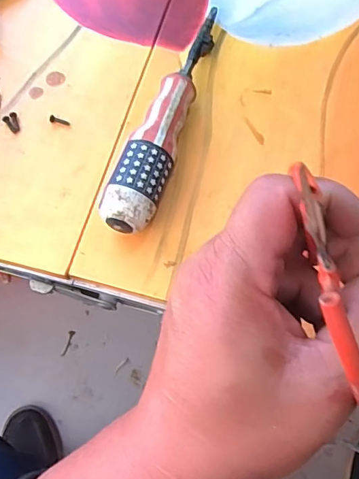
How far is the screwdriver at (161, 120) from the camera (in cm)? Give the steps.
Edges: (211, 8), (122, 232)
True span across the view ≈ 15.6 cm
Apparent span = sqrt((211 - 122)^2 + (232 - 8)^2) = 241 px
Focal length ≈ 460 px
Depth = focal length * true span / apparent span = 460 * 15.6 / 241 = 29.8 cm
